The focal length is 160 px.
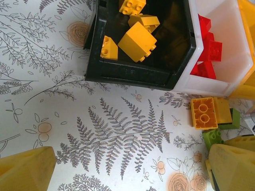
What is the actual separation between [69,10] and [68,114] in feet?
0.468

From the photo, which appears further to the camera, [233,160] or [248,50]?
[248,50]

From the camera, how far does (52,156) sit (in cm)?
9.3

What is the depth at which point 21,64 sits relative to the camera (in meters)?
0.170

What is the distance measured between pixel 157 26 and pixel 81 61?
13.4 centimetres

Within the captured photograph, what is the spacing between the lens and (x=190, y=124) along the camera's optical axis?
0.838 feet

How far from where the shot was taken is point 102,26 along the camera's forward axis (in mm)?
139

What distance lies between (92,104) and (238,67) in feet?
0.766

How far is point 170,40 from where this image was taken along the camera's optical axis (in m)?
0.216

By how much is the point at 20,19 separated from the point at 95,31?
0.361 feet

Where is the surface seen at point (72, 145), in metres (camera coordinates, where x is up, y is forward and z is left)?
(-0.055, 0.172, 0.063)

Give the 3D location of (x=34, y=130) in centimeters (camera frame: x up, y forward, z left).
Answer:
(-3.6, 16.0, 9.8)

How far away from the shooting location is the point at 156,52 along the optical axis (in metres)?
0.243

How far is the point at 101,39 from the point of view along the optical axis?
146 millimetres

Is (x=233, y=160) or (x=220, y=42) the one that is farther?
(x=220, y=42)

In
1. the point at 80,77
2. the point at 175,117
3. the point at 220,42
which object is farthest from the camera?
the point at 220,42

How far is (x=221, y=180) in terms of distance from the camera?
84 millimetres
